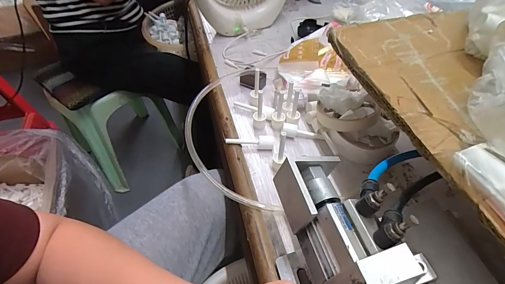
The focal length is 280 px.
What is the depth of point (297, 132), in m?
0.391
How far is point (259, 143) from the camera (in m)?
0.381
